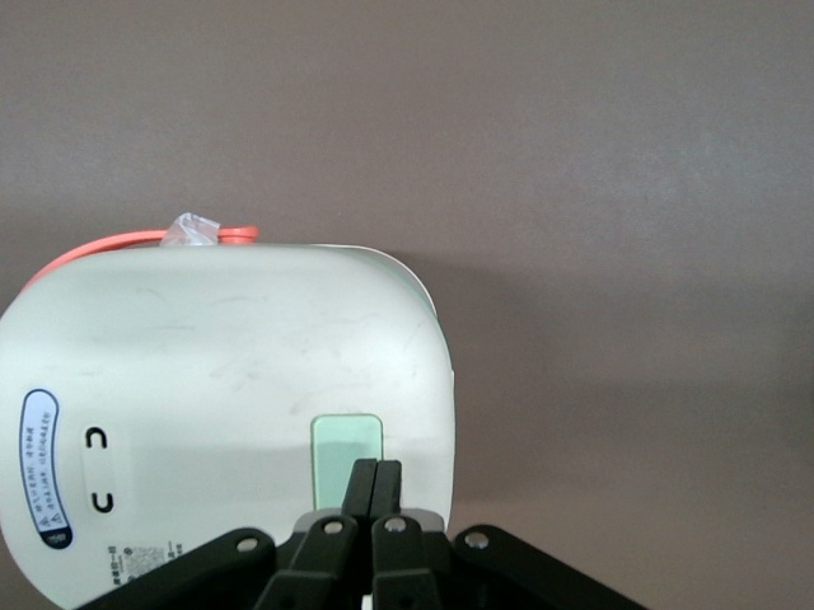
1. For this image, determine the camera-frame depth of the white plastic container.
6.9 inches
